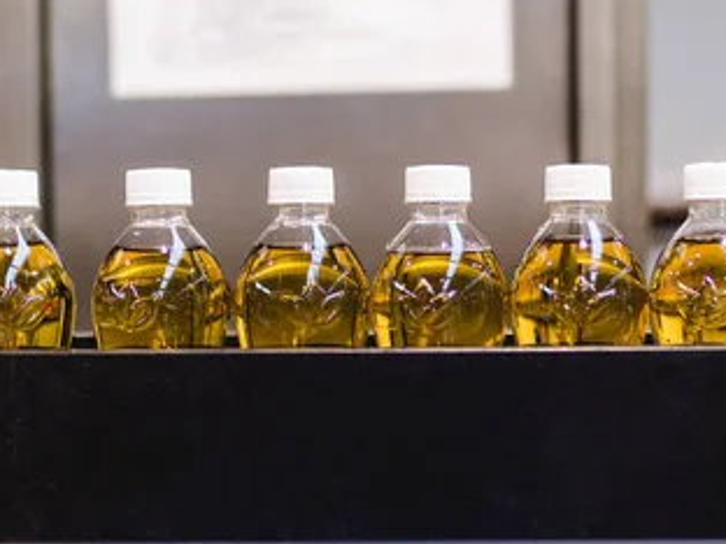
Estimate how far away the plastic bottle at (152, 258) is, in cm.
87.4
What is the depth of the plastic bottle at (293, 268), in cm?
87.4
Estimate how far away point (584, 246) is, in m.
0.868
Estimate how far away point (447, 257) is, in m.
0.878
